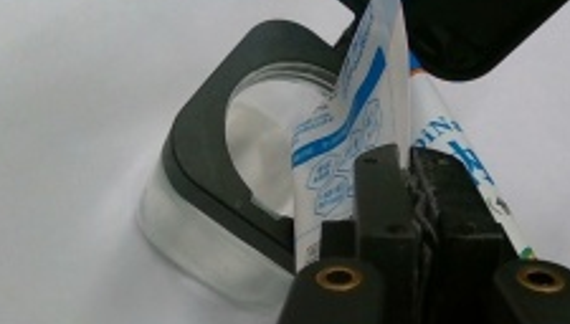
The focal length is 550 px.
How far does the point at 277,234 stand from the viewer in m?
0.161

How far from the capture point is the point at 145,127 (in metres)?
0.249

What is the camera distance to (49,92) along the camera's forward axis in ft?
0.789

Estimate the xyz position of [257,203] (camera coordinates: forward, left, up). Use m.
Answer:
(0.163, 0.008, -0.012)

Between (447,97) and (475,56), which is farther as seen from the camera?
(447,97)

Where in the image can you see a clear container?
(231, 150)

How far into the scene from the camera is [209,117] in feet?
0.551

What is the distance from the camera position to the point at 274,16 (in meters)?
0.300

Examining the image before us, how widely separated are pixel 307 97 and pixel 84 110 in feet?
0.339

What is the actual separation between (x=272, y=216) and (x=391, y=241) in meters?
0.085

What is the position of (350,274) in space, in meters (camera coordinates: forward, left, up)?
(0.076, -0.009, -0.016)

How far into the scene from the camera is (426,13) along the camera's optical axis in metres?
0.185

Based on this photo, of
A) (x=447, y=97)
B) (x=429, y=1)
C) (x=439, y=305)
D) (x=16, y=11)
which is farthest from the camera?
(x=447, y=97)

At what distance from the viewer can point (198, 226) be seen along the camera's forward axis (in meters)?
0.194

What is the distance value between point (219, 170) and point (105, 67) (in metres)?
0.117

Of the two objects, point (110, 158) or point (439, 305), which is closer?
point (439, 305)

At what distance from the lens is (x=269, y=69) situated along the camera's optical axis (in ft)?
0.607

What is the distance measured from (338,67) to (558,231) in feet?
0.675
